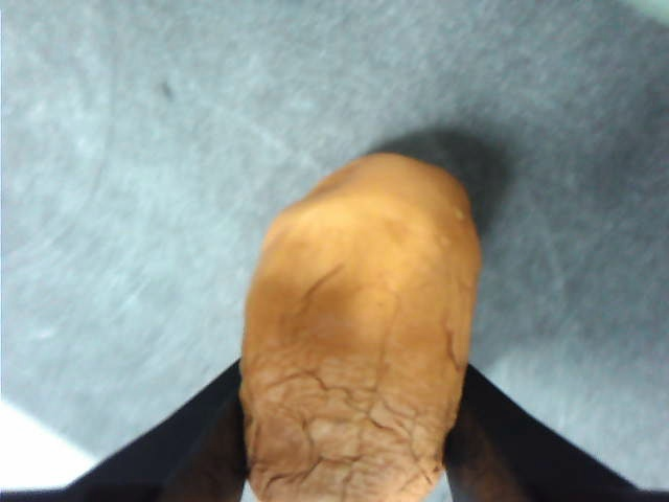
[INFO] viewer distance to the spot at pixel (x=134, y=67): 13.4 centimetres
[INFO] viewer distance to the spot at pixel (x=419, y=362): 8.8 centimetres
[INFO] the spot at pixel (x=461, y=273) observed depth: 8.9 centimetres
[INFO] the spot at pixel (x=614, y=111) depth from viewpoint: 11.1 centimetres
